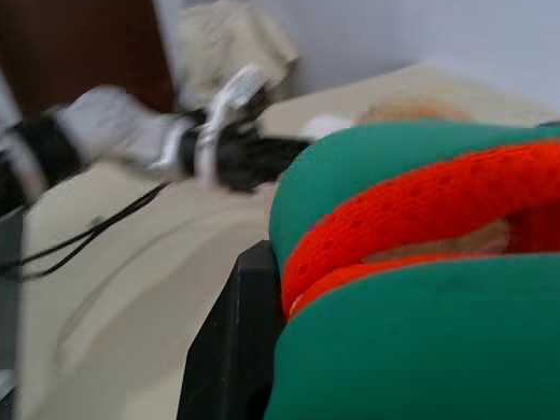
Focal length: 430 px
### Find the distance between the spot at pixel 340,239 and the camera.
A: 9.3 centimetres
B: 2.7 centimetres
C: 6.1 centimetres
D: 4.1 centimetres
C: 6.1 centimetres

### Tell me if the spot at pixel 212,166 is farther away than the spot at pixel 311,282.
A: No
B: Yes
B: Yes

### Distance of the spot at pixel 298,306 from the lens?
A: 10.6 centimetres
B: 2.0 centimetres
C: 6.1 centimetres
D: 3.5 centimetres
C: 6.1 centimetres

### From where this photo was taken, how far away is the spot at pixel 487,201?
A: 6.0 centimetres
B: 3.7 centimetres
A: 6.0 centimetres

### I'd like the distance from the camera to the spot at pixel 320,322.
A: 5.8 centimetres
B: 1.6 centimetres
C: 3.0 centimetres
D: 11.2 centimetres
A: 5.8 centimetres

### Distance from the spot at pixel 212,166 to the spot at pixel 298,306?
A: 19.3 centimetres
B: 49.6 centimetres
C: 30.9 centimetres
C: 30.9 centimetres

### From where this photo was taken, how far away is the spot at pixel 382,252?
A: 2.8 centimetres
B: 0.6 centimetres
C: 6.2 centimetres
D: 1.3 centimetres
C: 6.2 centimetres

